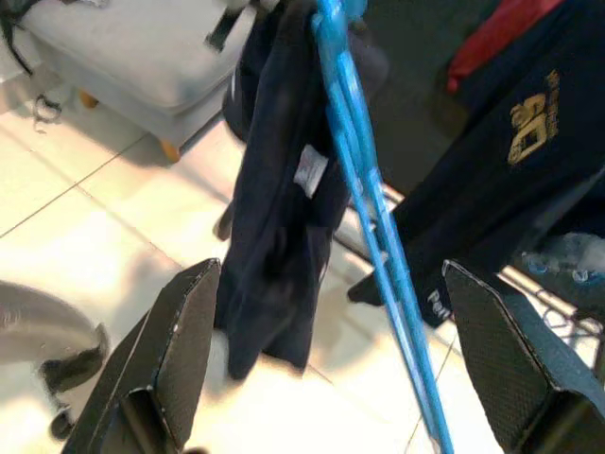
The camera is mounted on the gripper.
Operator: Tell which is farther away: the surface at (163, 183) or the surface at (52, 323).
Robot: The surface at (163, 183).
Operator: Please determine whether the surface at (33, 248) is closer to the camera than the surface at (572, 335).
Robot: Yep.
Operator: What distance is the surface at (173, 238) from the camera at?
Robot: About 92.8 centimetres.
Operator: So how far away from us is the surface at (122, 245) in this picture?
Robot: About 89.4 centimetres.
